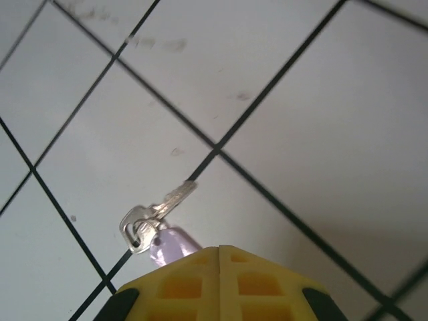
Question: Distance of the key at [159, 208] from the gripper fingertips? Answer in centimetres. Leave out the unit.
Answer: 6

